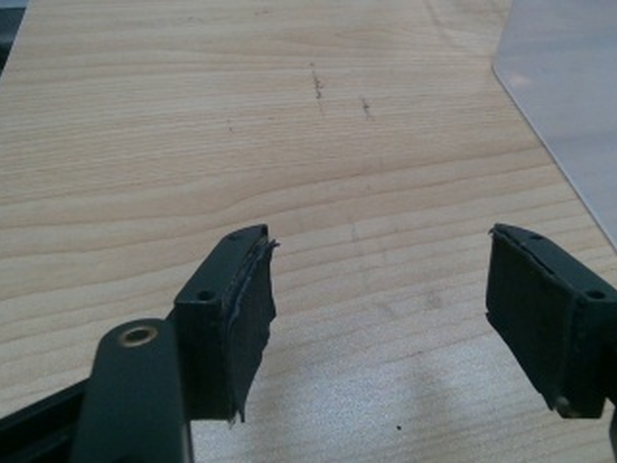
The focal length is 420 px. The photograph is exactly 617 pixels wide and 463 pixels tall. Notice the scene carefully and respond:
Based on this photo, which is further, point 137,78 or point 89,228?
point 137,78

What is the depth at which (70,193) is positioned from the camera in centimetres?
19.0

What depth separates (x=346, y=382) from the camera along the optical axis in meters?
0.139

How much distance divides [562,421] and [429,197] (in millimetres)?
100

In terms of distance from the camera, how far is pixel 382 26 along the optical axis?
0.896 feet

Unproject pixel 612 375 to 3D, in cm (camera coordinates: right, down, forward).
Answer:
(5.1, 2.4, 6.6)

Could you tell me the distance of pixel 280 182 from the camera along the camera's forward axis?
19.3 centimetres

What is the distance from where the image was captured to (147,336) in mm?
69

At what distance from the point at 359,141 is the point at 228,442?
0.472ft

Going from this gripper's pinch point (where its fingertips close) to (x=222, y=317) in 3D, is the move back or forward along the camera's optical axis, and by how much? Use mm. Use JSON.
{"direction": "back", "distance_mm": 42}

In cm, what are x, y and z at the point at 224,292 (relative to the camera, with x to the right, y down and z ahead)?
(-1.4, 1.0, 7.3)

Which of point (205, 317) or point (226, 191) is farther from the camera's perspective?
point (226, 191)

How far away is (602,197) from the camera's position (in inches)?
7.21

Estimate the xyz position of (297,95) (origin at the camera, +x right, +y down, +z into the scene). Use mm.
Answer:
(-5, -75, 231)

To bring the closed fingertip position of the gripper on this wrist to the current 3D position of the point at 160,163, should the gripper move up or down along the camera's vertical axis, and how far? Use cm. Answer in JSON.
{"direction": "up", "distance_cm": 4.0}

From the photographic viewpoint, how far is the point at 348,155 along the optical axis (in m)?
0.203

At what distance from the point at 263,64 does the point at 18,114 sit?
0.423ft

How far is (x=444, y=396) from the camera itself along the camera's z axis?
0.443 feet

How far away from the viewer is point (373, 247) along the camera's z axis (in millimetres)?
171

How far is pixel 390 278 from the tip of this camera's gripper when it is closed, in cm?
5.3

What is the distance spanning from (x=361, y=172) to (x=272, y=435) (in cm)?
11.8

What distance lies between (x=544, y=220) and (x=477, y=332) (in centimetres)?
6.7

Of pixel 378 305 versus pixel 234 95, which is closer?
pixel 378 305

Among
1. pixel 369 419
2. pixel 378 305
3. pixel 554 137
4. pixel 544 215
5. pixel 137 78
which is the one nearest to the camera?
pixel 369 419

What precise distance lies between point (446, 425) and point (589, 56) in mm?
181

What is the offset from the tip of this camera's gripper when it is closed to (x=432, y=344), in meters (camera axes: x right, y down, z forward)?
(0.027, 0.033, 0.033)

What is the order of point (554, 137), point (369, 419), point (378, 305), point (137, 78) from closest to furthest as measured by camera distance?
point (369, 419) → point (378, 305) → point (554, 137) → point (137, 78)
